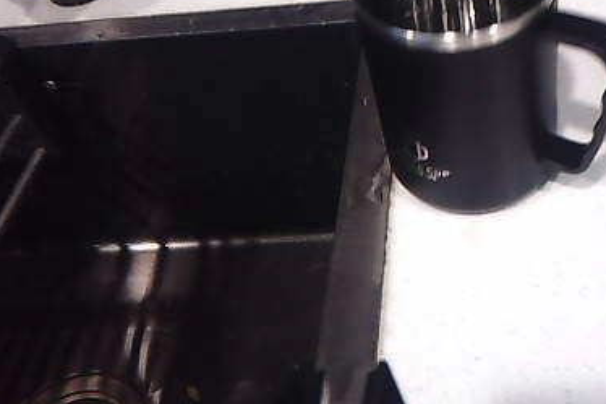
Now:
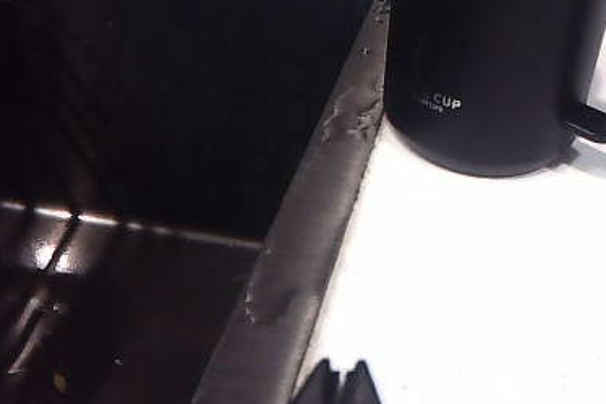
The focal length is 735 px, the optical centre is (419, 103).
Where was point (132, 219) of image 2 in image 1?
[211, 238]
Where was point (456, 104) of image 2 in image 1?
[445, 173]
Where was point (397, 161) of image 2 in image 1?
[412, 213]
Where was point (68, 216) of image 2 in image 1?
[157, 247]
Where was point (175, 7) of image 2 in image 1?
[195, 72]
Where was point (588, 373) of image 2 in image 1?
[585, 383]
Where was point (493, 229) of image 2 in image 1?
[498, 264]
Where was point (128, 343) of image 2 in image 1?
[238, 346]
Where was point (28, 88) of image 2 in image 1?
[92, 158]
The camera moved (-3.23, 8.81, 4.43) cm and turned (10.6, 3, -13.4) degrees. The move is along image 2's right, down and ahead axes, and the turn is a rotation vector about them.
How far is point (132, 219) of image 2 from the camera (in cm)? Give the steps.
Same point in image 1: (211, 238)
Lens distortion: small
Corrected for the turn = (211, 238) rotated by (-10.6, -3, 13.4) degrees = (114, 326)
Shift in y = 326 - 219 = 107 px
Pixels from centre = 326 - 103 = 223 px
Depth = (focal length * move down - pixels from centre * move ahead) / shift = (735 * 8.81 - 223 * 4.43) / 107 = (6475.35 - 987.89) / 107 = 5487.46 / 107 = 51.3 cm
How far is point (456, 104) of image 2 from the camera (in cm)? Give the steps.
Same point in image 1: (445, 173)
Lens distortion: small
Corrected for the turn = (445, 173) rotated by (-10.6, -3, 13.4) degrees = (373, 313)
Shift in y = 313 - 104 = 209 px
Pixels from centre = 313 - 103 = 210 px
Depth = (focal length * move down - pixels from centre * move ahead) / shift = (735 * 8.81 - 210 * 4.43) / 209 = (6475.35 - 930.3) / 209 = 5545.05 / 209 = 26.5 cm
